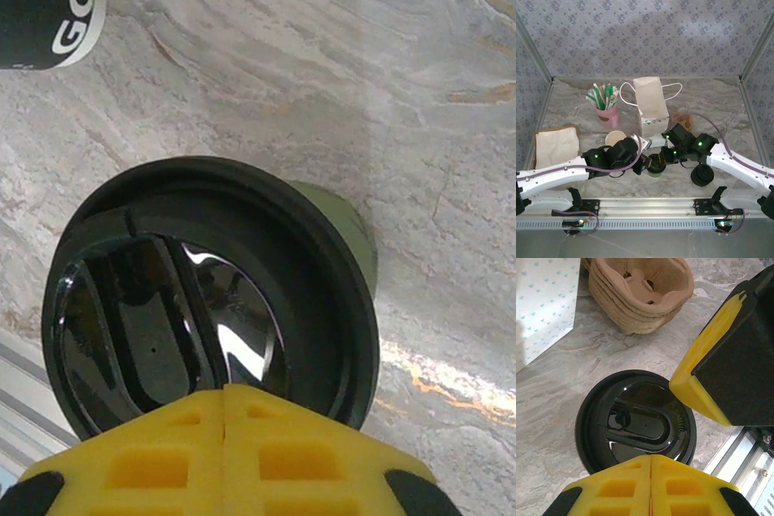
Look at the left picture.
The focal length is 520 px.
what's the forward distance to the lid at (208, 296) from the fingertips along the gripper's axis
0.9 inches.
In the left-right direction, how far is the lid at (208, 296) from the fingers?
0.1 inches left.
